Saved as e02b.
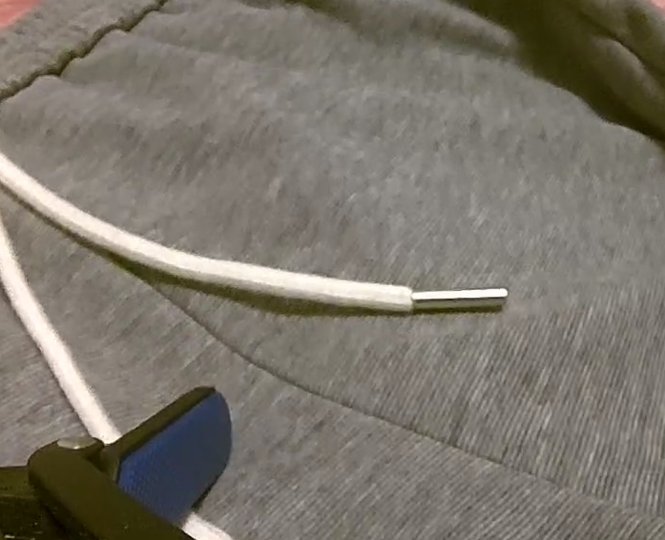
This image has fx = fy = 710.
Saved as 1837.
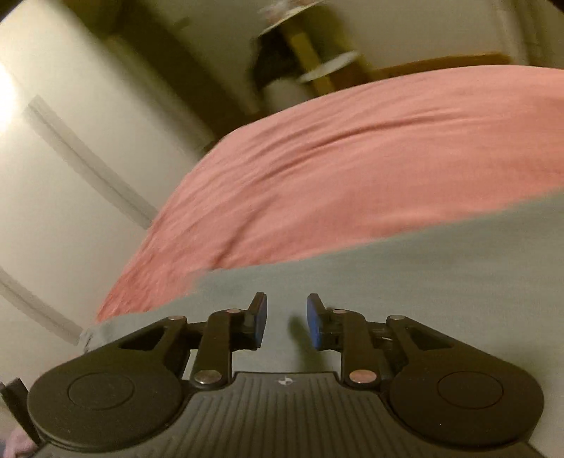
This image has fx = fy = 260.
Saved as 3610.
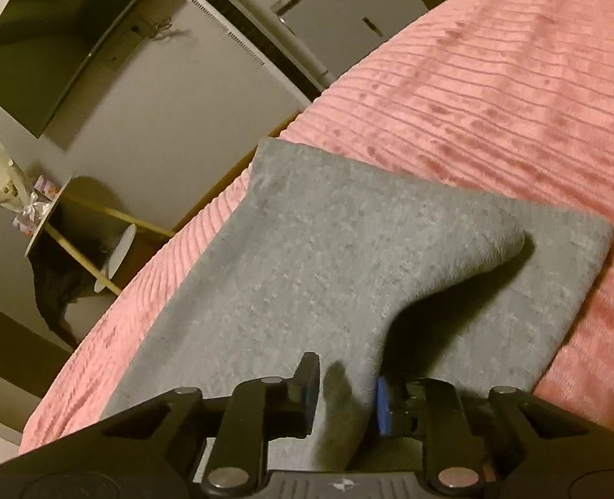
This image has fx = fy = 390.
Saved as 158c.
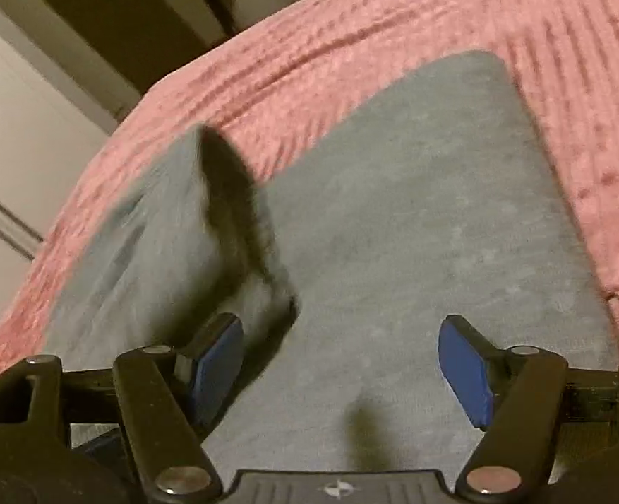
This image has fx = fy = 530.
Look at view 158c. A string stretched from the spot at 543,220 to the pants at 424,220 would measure 6 centimetres.
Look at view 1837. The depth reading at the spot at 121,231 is 128 centimetres.
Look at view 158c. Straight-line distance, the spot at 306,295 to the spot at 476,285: 10 centimetres.
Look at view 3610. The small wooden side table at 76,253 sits 163 centimetres from the camera.
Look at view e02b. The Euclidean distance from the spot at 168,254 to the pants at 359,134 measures 8 centimetres.
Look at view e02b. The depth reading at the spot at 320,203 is 19 centimetres.
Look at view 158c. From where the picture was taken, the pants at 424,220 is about 23 centimetres away.
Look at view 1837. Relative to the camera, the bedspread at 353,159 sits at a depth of 31 centimetres.
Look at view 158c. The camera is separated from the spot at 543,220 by 19 centimetres.
